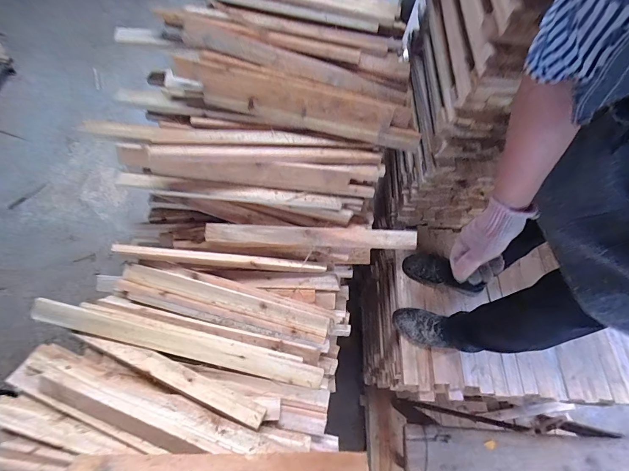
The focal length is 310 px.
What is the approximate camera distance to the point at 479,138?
679mm

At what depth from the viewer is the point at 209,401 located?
2.002 feet

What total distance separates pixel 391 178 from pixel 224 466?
0.91 m

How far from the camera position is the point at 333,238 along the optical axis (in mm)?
742

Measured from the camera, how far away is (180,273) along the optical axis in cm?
73.9

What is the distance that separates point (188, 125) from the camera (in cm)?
70.9

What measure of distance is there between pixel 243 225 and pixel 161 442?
44.9 centimetres

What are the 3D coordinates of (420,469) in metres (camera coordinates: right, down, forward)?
(0.356, 0.789, 1.043)

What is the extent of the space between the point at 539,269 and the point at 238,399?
0.96 m

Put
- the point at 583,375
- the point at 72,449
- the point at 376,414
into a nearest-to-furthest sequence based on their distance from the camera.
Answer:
the point at 72,449, the point at 583,375, the point at 376,414

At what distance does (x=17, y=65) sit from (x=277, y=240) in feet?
8.17

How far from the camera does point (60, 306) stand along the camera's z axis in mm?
648

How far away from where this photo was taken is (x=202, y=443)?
555 mm

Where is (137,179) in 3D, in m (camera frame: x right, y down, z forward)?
(-0.383, -0.121, 0.669)

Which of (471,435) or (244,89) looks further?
(471,435)

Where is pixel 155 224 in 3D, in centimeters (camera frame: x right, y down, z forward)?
(-39.4, -2.7, 76.7)

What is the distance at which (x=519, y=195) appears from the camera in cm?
44.5

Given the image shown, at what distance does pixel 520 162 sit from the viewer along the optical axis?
0.42 meters

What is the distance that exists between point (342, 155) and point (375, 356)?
2.926ft

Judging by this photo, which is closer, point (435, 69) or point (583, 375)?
point (435, 69)

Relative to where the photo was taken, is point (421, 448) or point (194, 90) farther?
point (421, 448)

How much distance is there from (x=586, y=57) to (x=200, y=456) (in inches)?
29.43

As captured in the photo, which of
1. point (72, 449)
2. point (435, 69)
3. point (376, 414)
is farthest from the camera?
point (376, 414)
